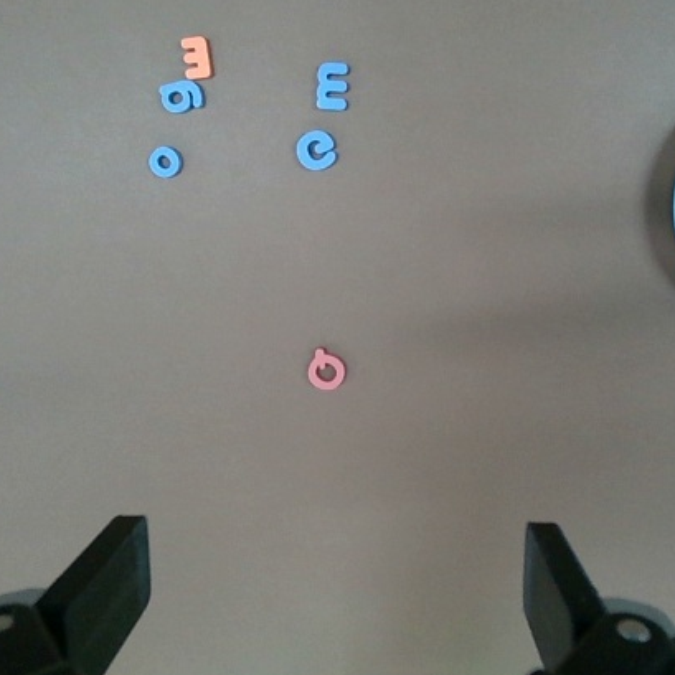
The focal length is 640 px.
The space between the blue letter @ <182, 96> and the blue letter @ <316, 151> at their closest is 8.3 cm.
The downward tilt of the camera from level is 75°.
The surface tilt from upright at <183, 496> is 90°.
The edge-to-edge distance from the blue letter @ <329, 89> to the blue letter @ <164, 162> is 12.2 cm.
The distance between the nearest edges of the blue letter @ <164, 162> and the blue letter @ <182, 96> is 2.8 cm.
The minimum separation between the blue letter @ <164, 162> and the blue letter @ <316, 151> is 9.4 cm.
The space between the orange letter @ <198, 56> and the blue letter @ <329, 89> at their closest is 8.4 cm.
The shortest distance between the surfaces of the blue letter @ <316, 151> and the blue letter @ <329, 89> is 1.6 cm.
